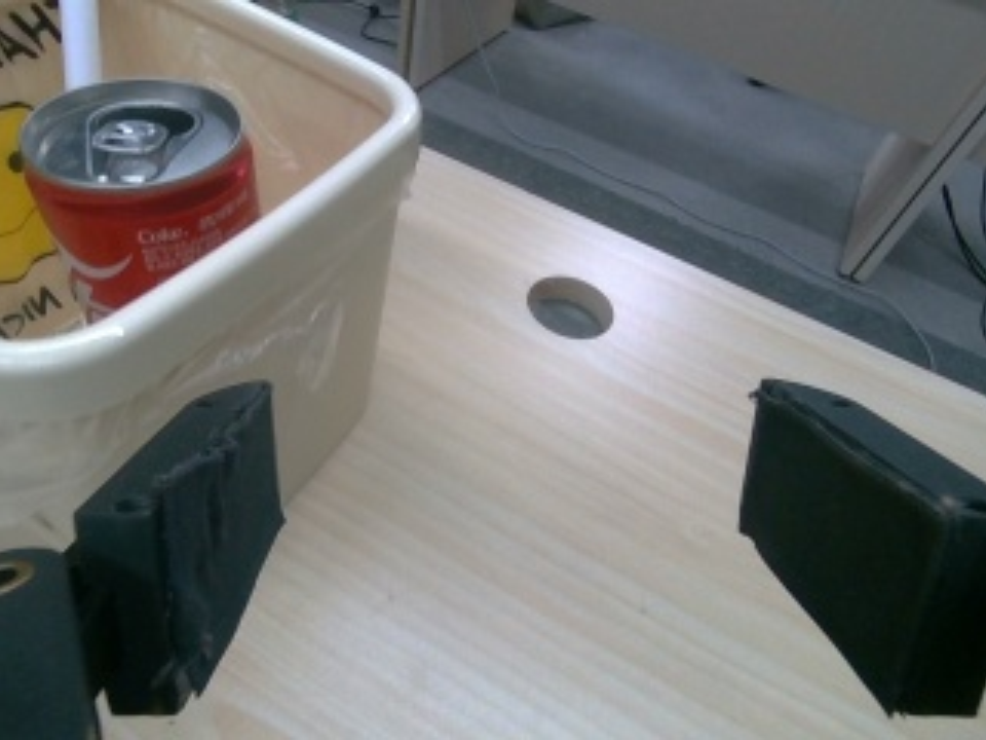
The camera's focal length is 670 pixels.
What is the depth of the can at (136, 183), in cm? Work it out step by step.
True span ≈ 5.4 cm
Opposite edges: (46, 222), (245, 137)
Span in the image = sqrt((245 - 46)^2 + (222 - 137)^2) = 216 px
Distance from the camera = focal length * true span / span in the image = 670 * 5.4 / 216 = 16.8 cm
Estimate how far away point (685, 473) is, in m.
0.317
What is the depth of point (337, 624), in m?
0.251
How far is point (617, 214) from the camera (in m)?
1.563
